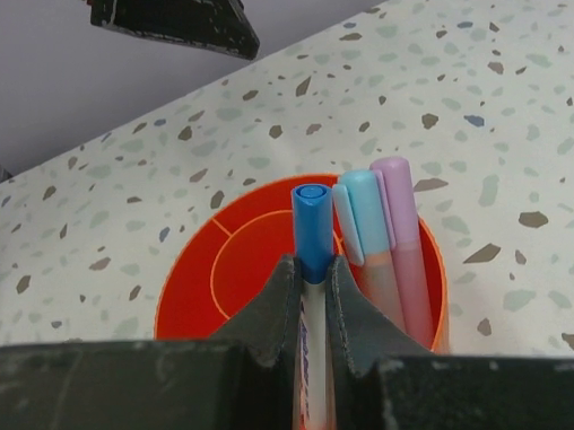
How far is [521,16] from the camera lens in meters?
0.430

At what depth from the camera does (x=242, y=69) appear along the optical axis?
52.4 cm

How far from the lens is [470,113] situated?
0.375 meters

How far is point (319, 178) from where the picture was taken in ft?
0.841

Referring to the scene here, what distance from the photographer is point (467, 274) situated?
291 mm

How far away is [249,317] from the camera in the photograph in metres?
0.094

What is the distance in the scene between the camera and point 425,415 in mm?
38

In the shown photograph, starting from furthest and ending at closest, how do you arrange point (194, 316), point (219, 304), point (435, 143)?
point (435, 143), point (194, 316), point (219, 304)

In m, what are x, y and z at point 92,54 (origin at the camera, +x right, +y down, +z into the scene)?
(-0.216, -0.178, 0.504)

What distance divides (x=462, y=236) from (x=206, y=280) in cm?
17.9

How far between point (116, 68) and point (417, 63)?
33.7 centimetres

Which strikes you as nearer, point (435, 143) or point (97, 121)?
point (435, 143)

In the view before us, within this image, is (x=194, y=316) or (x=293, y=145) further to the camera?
(x=293, y=145)

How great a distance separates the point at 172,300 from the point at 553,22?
0.430 meters

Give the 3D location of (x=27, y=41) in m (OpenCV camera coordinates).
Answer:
(-0.269, -0.181, 0.476)

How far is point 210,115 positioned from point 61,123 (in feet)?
0.648

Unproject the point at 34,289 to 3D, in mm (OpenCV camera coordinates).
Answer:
(-227, 67, 413)

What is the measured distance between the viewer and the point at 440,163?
0.354 metres

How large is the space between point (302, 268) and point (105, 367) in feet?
0.352

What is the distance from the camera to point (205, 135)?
0.470 metres

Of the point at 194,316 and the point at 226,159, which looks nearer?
the point at 194,316

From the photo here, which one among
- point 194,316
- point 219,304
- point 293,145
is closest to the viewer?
point 219,304

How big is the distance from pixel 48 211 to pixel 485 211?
0.424 meters
